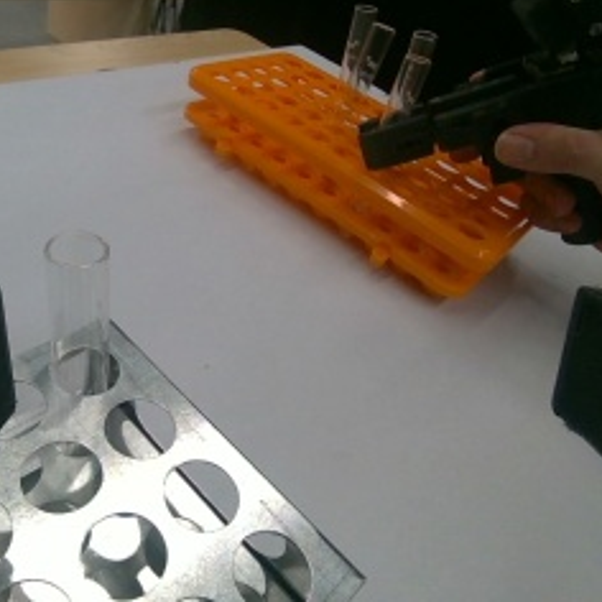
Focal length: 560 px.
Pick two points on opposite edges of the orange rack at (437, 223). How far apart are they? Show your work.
Physical size ≈ 24.0 cm
Edges: (191, 72), (501, 258)
Size in the image = √((501 − 191)² + (258 − 72)²) = 362 px
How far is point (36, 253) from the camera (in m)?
0.290
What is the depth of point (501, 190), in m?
0.366
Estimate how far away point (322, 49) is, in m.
1.327
